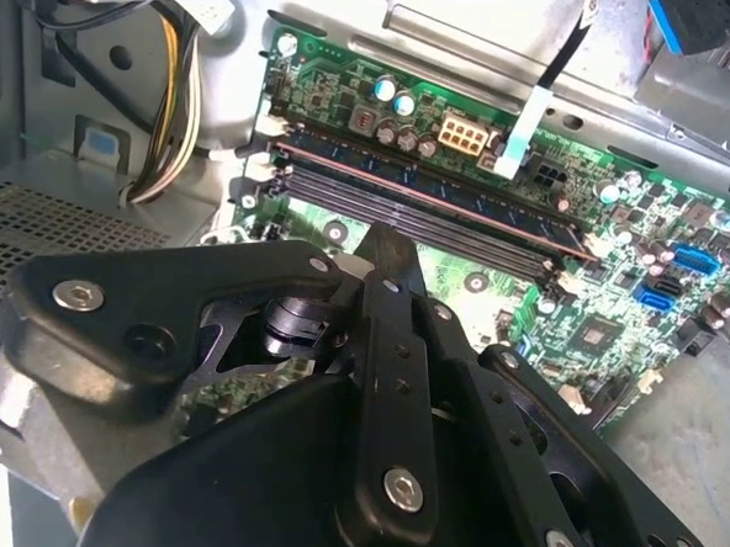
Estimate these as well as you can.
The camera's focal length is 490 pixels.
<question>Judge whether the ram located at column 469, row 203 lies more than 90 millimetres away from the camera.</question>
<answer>Yes</answer>
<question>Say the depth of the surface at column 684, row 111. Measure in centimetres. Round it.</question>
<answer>17 centimetres</answer>
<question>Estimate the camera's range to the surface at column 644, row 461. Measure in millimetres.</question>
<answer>265 millimetres</answer>
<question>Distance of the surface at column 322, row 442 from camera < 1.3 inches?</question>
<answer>No</answer>
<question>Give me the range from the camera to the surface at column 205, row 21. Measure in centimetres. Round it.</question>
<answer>17 centimetres</answer>
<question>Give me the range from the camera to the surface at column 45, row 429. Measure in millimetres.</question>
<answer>66 millimetres</answer>
